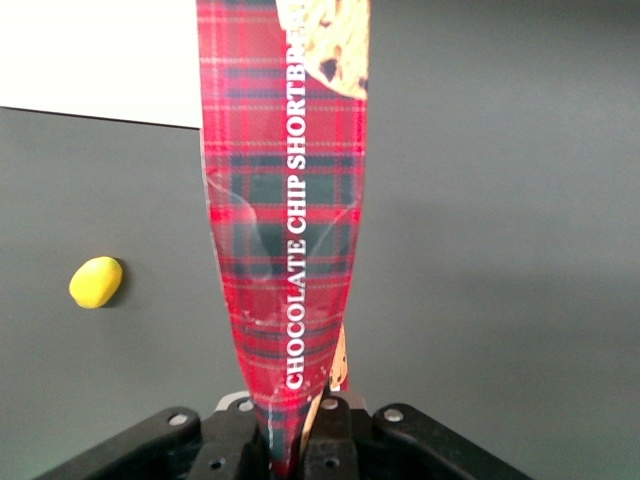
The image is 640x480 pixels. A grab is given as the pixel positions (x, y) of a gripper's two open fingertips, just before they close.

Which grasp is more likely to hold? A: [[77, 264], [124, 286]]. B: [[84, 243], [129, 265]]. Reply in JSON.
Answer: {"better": "A", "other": "slips"}

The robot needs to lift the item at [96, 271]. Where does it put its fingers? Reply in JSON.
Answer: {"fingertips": [[92, 251], [106, 309]]}

